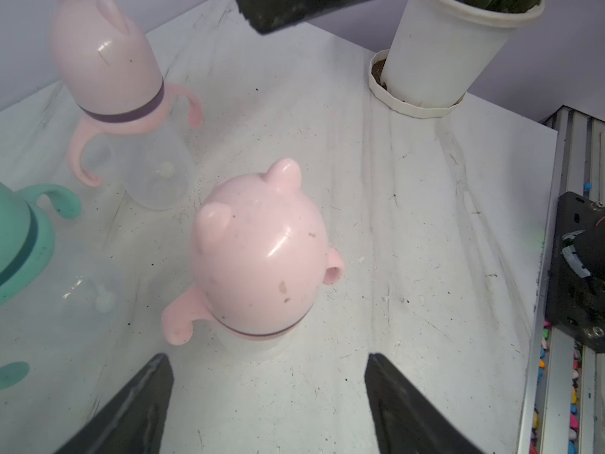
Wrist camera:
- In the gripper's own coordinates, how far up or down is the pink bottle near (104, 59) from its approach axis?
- 0.102 metres up.
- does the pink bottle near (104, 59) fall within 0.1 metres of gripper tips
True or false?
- False.
